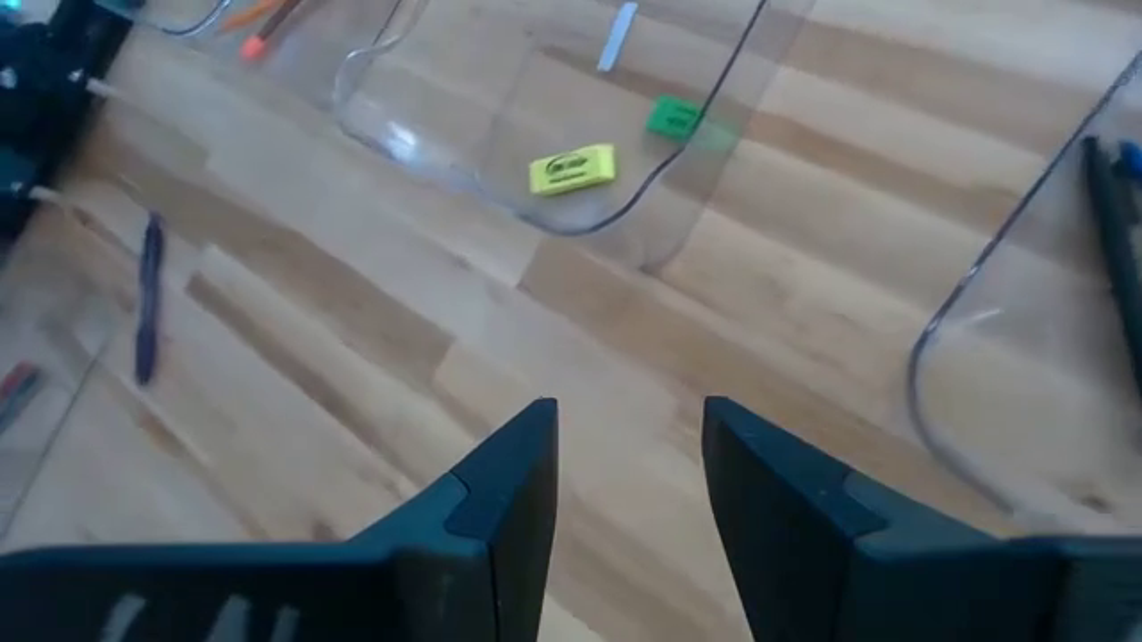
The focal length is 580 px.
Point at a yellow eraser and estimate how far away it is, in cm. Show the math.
Pixel: (573, 170)
Edges: (530, 180), (614, 159)
Apparent span = √((614 - 530)² + (180 - 159)²) = 87 px
True span ≈ 5.2 cm
Depth = focal length · true span / apparent span = 580 · 5.2 / 87 = 34.7 cm
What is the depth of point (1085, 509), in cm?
24.1
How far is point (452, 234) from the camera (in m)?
0.364
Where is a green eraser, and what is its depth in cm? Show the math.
Pixel: (671, 122)
Edges: (653, 109), (696, 126)
Apparent span = √((696 - 653)² + (126 - 109)²) = 46 px
True span ≈ 2.7 cm
Depth = focal length · true span / apparent span = 580 · 2.7 / 46 = 34.0 cm
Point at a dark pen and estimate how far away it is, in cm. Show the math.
Pixel: (152, 238)
Edges: (143, 384), (154, 213)
Apparent span = √((154 - 143)² + (384 - 213)²) = 171 px
True span ≈ 13.7 cm
Depth = focal length · true span / apparent span = 580 · 13.7 / 171 = 46.5 cm
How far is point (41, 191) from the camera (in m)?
0.499
